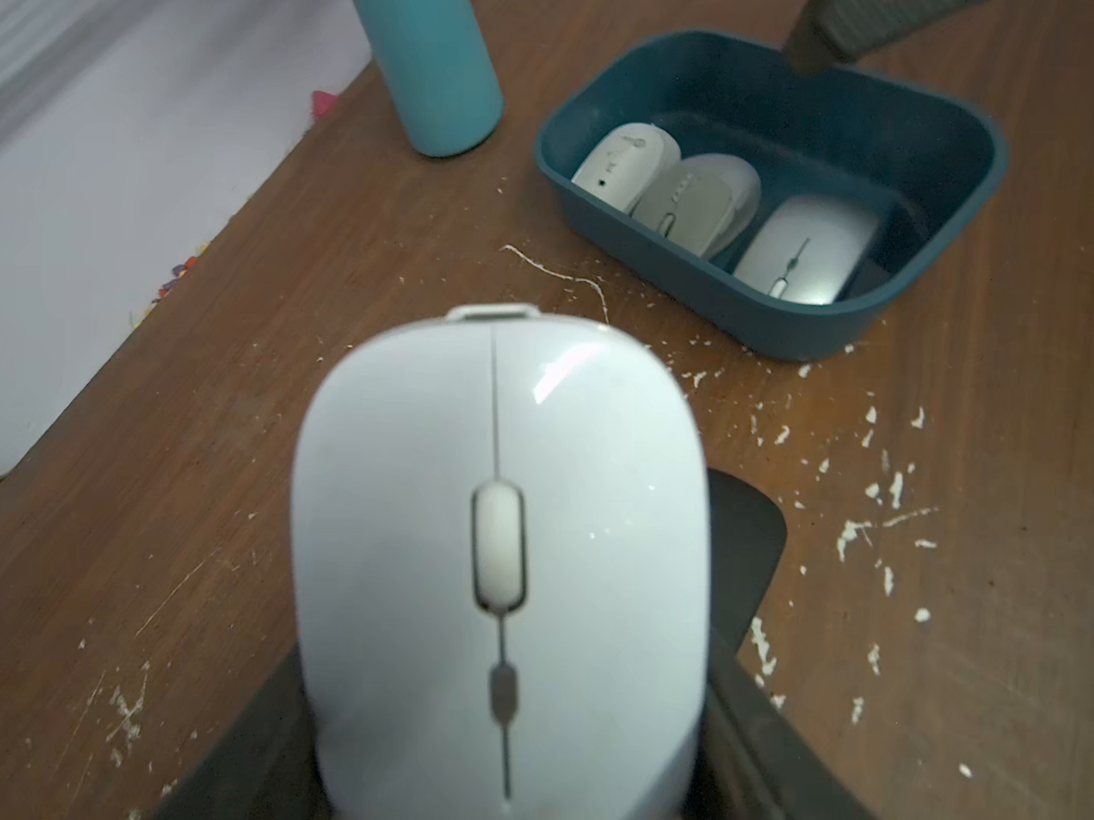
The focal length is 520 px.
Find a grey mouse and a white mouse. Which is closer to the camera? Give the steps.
Grey mouse: pixel (813, 242), depth: about 30.5 cm
White mouse: pixel (499, 477), depth: about 6.7 cm
Comparison: 6.7 < 30.5
Answer: white mouse
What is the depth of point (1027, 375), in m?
0.263
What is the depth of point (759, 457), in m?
0.281
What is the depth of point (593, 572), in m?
0.066
